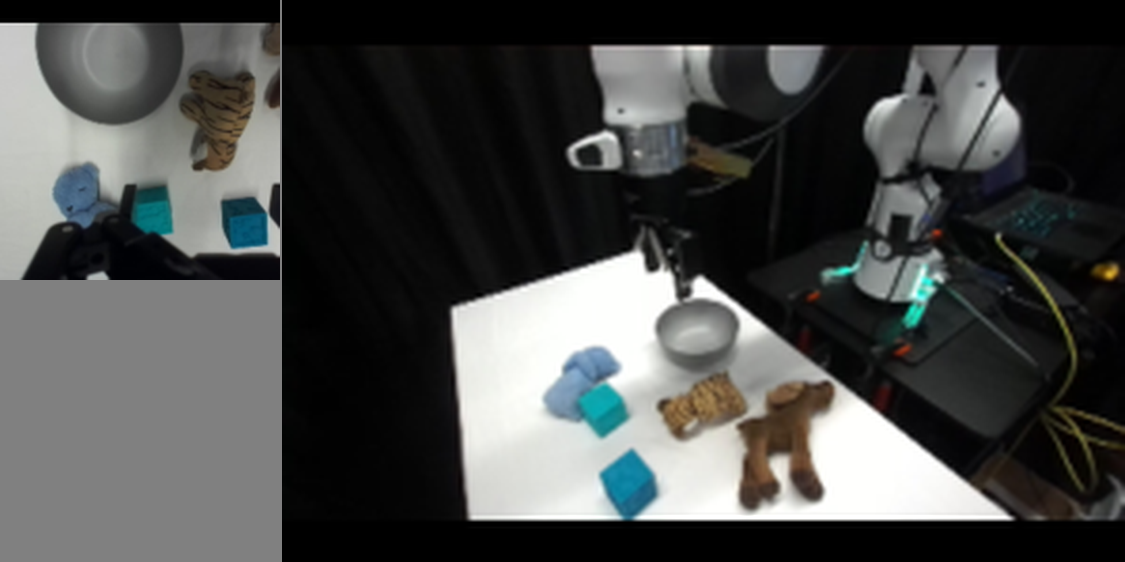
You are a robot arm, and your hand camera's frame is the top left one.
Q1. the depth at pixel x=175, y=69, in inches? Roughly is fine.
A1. 13 in

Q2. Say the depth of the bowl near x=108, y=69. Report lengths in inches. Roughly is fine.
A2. 15 in

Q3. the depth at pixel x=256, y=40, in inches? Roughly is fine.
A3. 14 in

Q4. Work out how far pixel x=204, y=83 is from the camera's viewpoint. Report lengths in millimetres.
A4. 325 mm

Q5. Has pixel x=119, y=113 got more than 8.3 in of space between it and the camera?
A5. yes

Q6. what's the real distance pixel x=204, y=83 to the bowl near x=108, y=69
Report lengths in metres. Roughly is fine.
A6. 0.14 m

